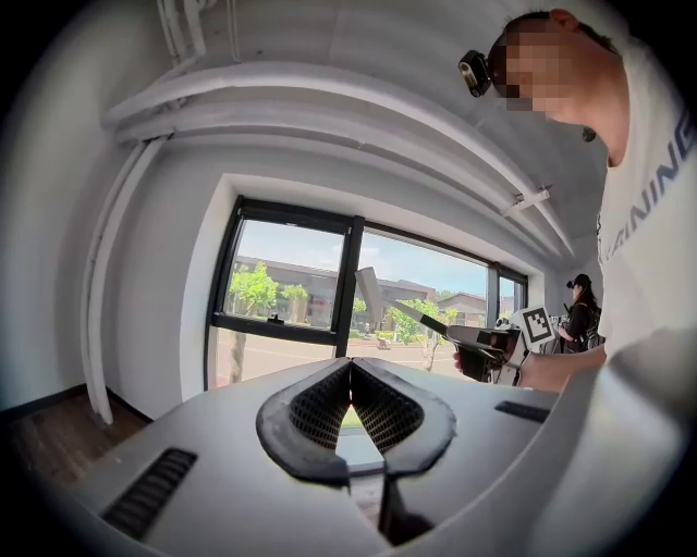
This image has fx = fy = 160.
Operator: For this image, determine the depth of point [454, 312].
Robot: ~146.7 centimeters
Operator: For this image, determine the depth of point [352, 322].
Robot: ~120.8 centimeters
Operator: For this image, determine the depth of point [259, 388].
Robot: ~6.5 centimeters
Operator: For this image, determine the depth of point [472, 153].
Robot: ~70.6 centimeters
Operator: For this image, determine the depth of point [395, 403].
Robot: ~6.5 centimeters
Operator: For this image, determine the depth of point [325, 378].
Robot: ~8.1 centimeters
